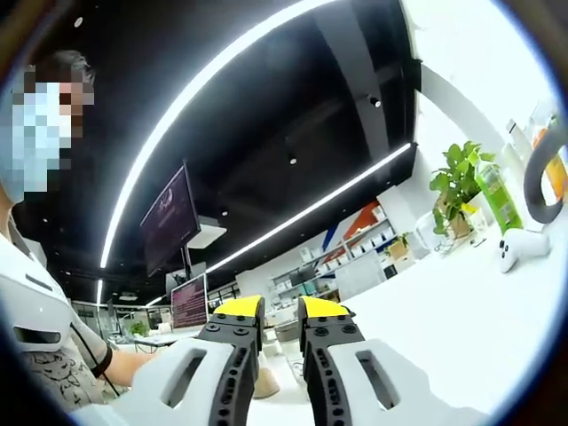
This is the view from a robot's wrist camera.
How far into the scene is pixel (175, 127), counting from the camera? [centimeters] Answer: 186.1 cm
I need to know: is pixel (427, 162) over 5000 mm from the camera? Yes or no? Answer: No
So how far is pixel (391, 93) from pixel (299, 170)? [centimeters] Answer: 223.3 cm
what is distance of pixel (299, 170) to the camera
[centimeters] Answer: 331.9 cm
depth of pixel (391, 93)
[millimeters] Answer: 2276 mm
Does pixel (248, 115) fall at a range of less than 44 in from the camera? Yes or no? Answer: No
